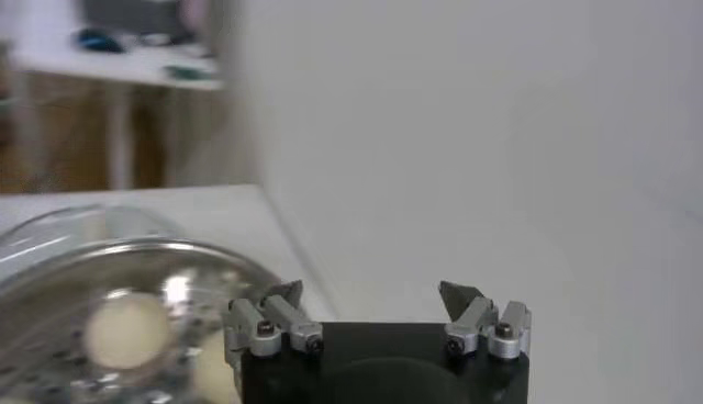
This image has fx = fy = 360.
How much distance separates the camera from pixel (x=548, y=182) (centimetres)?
34.8 centimetres
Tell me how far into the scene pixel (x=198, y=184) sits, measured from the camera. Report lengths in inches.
53.5 inches
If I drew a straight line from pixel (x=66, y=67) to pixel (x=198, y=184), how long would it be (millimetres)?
726 millimetres
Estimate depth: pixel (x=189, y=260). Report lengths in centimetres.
40.2 centimetres
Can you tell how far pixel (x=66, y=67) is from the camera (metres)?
0.659 metres
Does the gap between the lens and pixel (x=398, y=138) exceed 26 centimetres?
yep
